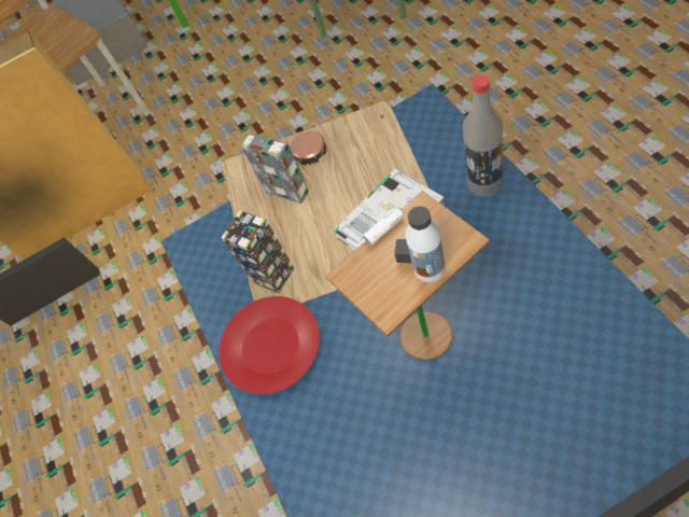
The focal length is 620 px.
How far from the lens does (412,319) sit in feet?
4.02

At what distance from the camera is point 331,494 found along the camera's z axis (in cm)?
109.8

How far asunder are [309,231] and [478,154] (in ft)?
1.34

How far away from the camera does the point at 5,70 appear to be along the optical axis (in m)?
2.00

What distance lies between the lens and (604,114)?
234.8 centimetres

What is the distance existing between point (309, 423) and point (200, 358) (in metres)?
1.11

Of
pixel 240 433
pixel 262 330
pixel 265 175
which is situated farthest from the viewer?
pixel 240 433

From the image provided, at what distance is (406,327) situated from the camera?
4.001 ft

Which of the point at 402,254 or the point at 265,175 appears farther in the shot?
the point at 265,175

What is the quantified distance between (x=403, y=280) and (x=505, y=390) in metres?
0.34

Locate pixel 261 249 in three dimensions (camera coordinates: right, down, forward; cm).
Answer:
(-16.3, -1.8, 121.1)

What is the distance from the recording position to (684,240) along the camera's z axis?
79.78 inches

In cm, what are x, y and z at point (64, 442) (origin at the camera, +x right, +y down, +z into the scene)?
(-96.8, 63.3, 214.2)

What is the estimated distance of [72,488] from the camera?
205.0 centimetres

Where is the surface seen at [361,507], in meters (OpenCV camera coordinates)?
(0.029, 0.432, 1.076)

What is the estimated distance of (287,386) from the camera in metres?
1.20

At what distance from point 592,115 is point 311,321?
64.28 inches

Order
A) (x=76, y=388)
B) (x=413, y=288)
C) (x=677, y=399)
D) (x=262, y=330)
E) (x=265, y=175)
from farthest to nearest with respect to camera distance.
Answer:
(x=76, y=388) > (x=265, y=175) > (x=262, y=330) > (x=677, y=399) > (x=413, y=288)

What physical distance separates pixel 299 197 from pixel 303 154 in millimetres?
117

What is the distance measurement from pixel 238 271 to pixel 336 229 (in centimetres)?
24.0

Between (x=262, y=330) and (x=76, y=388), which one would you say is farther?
(x=76, y=388)

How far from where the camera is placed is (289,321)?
4.219ft

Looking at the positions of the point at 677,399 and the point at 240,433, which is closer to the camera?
the point at 677,399
